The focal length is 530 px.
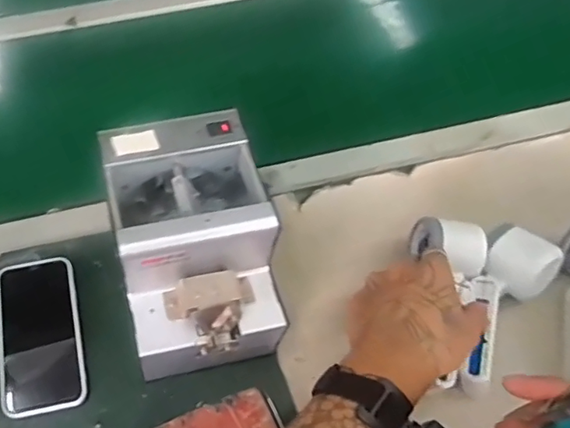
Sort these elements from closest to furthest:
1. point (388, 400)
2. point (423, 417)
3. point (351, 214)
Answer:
point (388, 400), point (423, 417), point (351, 214)

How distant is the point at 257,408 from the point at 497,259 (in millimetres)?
263

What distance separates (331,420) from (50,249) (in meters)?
0.310

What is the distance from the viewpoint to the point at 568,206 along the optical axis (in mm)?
668

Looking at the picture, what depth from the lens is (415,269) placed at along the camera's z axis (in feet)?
1.476

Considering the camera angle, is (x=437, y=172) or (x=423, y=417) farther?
(x=437, y=172)

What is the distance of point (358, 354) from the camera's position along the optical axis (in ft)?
1.393

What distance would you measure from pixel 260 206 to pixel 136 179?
4.41 inches

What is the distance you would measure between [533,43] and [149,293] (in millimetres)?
816

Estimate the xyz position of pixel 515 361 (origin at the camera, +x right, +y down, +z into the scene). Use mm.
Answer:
(204, 137, 543)

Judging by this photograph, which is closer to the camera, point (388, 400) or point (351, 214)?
point (388, 400)

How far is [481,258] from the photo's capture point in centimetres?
53.8

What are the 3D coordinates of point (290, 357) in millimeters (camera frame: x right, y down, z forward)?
(1, 133, 502)

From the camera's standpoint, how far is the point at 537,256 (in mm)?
536

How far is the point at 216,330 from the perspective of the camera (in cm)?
42.3

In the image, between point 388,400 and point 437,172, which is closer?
point 388,400

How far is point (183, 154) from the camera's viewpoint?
433 mm

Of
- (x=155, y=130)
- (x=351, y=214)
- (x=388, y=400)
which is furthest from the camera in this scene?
(x=351, y=214)

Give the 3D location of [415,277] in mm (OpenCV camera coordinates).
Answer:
(96, 50, 442)

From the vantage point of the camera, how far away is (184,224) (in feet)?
1.281

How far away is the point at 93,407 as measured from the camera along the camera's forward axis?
0.435 meters

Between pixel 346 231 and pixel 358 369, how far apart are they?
19.5 centimetres

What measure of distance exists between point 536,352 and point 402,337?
0.196m
